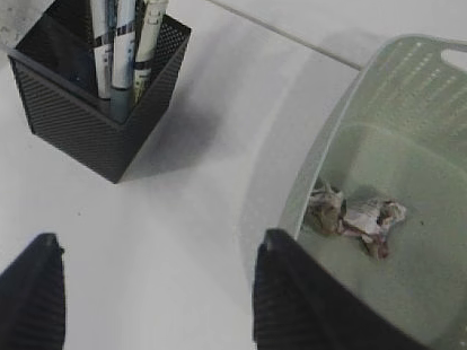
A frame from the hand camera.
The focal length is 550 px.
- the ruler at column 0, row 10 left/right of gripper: left
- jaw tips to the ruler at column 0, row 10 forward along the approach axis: 17.4 cm
